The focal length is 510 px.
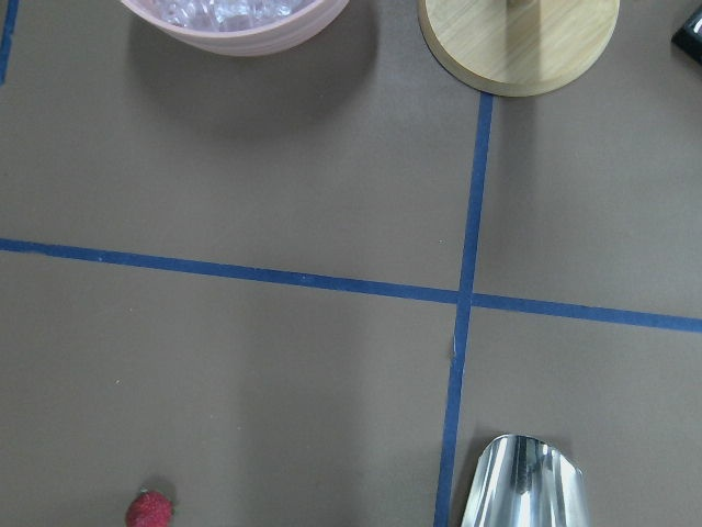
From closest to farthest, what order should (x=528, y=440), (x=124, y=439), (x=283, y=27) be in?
(x=283, y=27) < (x=528, y=440) < (x=124, y=439)

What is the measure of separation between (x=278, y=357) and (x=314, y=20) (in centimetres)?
24.4

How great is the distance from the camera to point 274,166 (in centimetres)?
40.5

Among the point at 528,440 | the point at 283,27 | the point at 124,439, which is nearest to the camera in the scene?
the point at 283,27

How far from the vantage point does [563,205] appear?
1.271 feet

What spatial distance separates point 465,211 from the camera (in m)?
0.392

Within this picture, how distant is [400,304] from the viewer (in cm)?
39.0

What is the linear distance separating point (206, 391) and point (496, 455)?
223 millimetres

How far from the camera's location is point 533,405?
37.8 cm

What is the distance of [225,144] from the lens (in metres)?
0.409

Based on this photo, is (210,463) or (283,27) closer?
(283,27)

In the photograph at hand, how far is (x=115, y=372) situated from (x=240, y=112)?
9.05 inches

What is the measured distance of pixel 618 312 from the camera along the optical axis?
37.9 cm

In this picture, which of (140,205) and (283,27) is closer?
(283,27)

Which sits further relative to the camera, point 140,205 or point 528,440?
point 140,205

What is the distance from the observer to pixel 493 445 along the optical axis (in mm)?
371

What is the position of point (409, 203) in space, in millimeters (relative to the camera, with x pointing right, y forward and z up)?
(45, 395, 45)

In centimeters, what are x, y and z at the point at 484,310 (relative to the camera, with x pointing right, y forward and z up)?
(10.0, 38.6, -3.7)

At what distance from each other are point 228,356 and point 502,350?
0.210 m

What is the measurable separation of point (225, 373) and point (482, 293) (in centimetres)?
20.8

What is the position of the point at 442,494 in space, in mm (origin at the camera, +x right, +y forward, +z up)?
(67, 378, -173)

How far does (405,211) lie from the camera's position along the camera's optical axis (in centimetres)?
39.5

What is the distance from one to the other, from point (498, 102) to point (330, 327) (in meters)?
0.219
